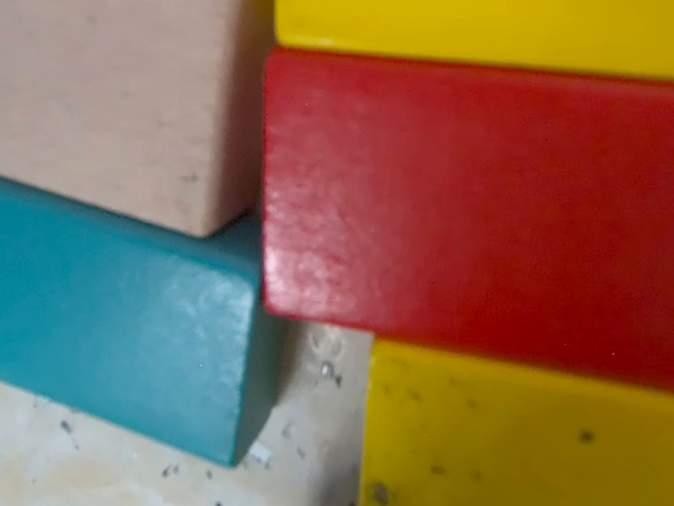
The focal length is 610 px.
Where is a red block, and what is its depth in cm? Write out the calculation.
Location: (634, 231)
Opposite edges: (563, 369), (589, 78)
Size in pixels = sqrt((589 - 563)**2 + (369 - 78)**2) = 292 px
Real size ~ 2.9 cm
Distance from the camera = focal length * real size / size in pixels = 610 * 2.9 / 292 = 6.1 cm
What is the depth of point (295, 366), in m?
0.10
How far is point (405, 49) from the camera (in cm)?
6.3
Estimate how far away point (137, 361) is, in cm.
8.2
